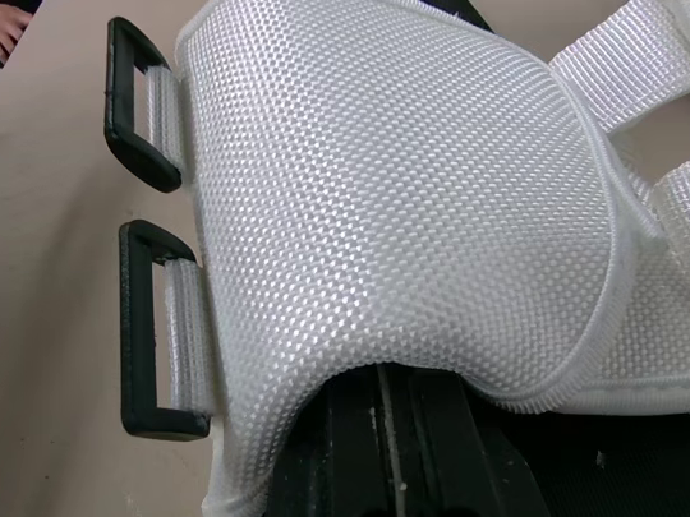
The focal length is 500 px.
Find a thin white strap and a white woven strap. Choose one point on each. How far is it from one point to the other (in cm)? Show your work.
Thin white strap: pixel (633, 64), depth ≈ 12.2 cm
White woven strap: pixel (161, 82), depth ≈ 11.1 cm
Difference in the image plane ≈ 11.2 cm
Depth difference = 12.2 - 11.1 = 1.1 cm
Straight-line distance = sqrt(difference in the image plane^2 + depth difference^2) = sqrt(11.2^2 + 1.1^2) = 11.3 cm
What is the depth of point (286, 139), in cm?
8.5
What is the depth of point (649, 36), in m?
0.121
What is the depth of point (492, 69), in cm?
10.7
